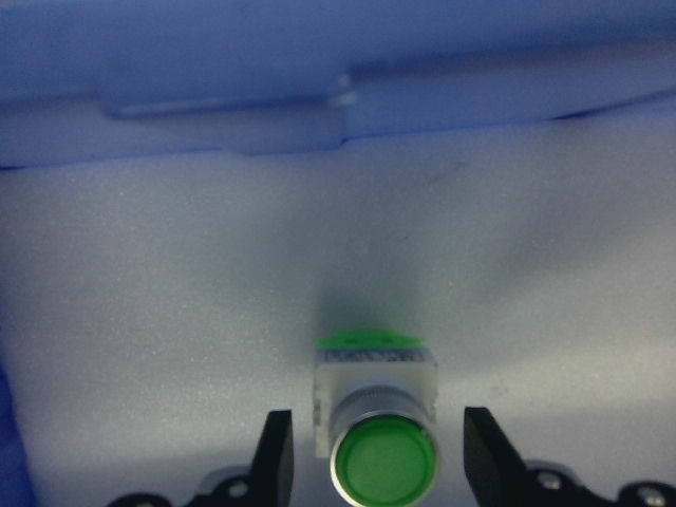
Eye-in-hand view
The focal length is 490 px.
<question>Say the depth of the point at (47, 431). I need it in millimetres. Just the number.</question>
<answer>204</answer>
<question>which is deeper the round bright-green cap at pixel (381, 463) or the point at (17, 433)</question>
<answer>point at (17, 433)</answer>
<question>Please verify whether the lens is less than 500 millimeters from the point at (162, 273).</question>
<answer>yes</answer>
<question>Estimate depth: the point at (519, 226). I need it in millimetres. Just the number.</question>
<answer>197</answer>
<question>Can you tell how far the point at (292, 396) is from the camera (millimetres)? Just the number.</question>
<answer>207</answer>
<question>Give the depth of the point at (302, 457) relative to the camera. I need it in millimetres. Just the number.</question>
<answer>211</answer>
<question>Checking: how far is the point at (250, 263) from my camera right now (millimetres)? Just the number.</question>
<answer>198</answer>
